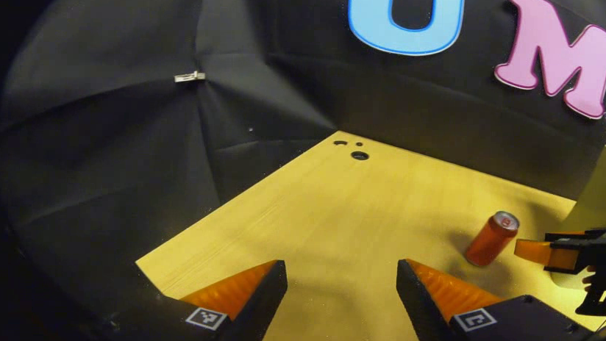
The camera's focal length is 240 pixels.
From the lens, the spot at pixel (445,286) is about 0.10m away.
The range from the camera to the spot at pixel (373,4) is 0.44m.
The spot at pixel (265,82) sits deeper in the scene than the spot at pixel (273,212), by 0.28m.
